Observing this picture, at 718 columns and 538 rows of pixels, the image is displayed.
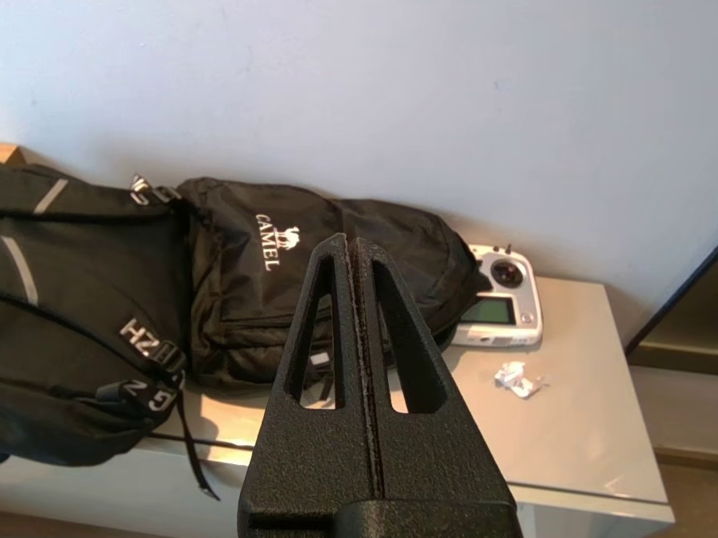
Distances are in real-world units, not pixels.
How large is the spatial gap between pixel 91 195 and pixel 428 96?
0.43 metres

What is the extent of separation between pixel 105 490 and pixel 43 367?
422mm

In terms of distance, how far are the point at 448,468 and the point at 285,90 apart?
24.75 inches

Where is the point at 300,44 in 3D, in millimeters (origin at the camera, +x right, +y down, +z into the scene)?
(-69, -261, 597)

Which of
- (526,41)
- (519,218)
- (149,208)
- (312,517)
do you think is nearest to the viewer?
(312,517)

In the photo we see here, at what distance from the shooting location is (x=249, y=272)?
65.5cm

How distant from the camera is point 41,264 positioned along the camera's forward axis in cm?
49.2

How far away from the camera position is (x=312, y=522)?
0.234 feet

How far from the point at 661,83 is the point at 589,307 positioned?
348 millimetres

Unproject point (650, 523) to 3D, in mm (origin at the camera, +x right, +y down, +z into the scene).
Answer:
(339, 298, 637)

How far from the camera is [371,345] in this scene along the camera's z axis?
3.82 inches

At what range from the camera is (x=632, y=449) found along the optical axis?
0.68 meters

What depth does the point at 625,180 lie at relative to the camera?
2.363 feet

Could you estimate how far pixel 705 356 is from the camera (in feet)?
3.47

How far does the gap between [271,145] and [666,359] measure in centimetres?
85.7

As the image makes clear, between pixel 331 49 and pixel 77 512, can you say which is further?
pixel 77 512

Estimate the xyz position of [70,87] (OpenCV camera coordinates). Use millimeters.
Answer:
(-386, -243, 656)

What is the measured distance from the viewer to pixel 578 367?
29.82 inches

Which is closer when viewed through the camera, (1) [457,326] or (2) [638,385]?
(1) [457,326]

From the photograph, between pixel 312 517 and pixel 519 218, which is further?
pixel 519 218

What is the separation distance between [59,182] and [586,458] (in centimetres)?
72.4

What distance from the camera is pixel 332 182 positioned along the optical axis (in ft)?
2.47

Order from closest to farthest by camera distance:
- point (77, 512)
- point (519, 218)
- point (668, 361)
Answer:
point (519, 218), point (77, 512), point (668, 361)
